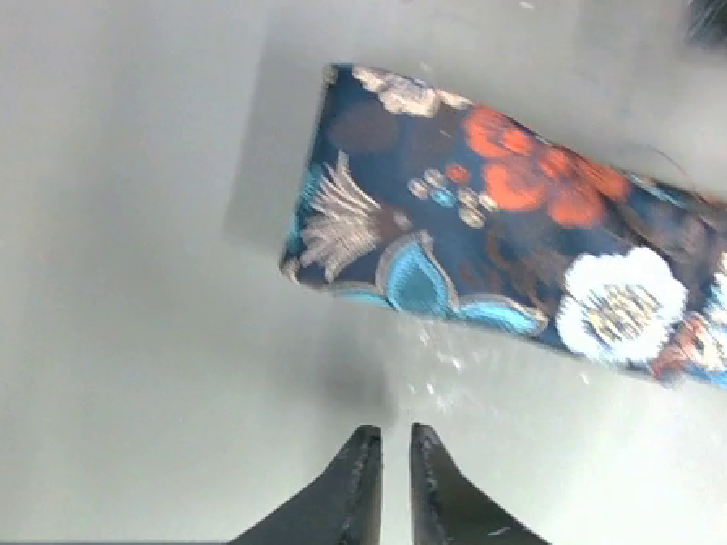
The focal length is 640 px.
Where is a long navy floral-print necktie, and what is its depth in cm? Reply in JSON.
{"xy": [437, 211], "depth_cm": 10.7}
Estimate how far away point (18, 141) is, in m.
0.12
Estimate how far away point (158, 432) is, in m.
0.15
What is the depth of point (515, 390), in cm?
16.9
